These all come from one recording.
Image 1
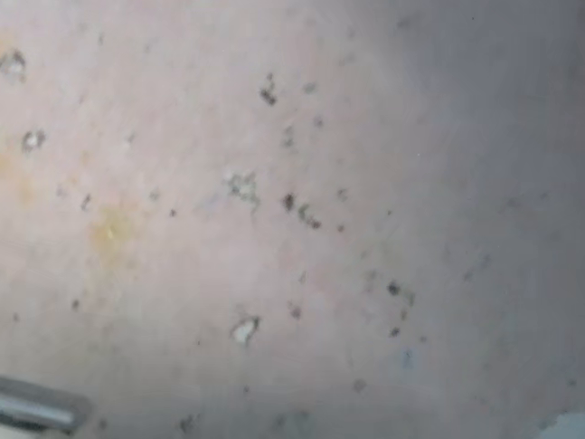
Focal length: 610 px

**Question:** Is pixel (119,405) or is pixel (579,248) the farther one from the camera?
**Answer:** pixel (579,248)

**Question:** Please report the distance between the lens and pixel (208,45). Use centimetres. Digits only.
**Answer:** 9.6

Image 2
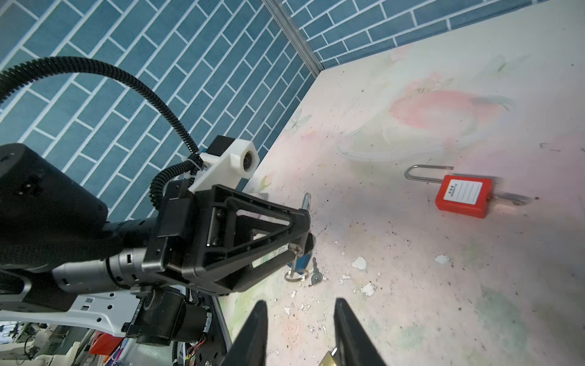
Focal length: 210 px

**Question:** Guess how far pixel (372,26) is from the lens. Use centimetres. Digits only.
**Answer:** 53.7

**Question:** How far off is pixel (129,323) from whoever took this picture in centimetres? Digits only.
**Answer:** 33.8

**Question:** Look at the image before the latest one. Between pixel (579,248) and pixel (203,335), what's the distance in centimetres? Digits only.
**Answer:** 6.5

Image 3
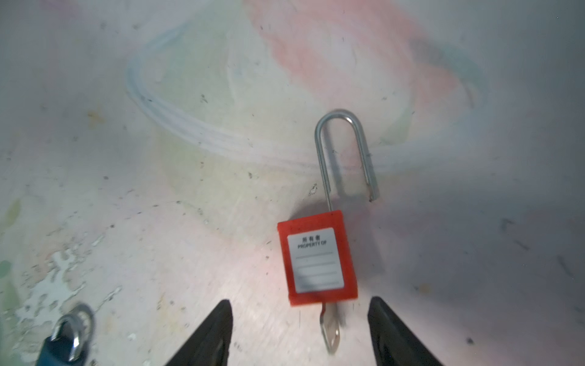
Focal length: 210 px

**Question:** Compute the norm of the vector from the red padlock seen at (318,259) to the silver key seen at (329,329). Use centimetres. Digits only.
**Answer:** 4.3

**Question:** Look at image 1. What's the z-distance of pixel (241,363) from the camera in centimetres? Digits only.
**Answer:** 9.8

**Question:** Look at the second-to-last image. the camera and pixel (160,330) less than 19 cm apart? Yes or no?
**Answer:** No.

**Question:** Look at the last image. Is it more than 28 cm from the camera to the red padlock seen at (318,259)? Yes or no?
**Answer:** No.

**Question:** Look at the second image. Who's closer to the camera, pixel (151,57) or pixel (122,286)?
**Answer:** pixel (122,286)

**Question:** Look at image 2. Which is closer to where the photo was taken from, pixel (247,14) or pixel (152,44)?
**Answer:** pixel (152,44)

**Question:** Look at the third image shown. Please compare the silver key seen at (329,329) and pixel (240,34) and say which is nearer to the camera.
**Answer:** silver key seen at (329,329)

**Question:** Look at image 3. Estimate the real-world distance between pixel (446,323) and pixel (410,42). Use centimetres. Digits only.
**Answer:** 16.0

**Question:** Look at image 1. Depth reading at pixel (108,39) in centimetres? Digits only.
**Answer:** 9.1

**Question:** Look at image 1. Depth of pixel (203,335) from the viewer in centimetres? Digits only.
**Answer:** 9.6

